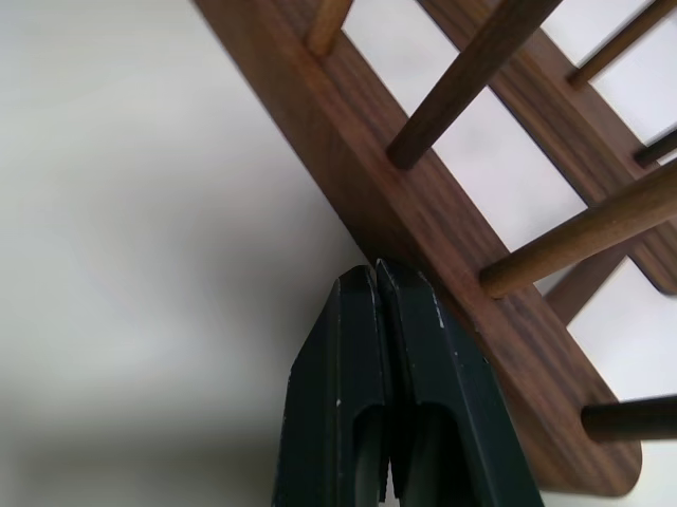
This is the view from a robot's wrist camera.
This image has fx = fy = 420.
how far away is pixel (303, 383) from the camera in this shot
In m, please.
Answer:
Close to 0.060 meters.
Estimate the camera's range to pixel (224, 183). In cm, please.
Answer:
Depth: 11.0 centimeters.
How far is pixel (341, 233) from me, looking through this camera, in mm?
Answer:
Roughly 116 millimeters.
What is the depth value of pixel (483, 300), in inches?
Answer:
3.6 inches from the camera.
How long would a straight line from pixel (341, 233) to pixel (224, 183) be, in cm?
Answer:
~3.4 centimeters
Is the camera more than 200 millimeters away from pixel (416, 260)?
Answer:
No
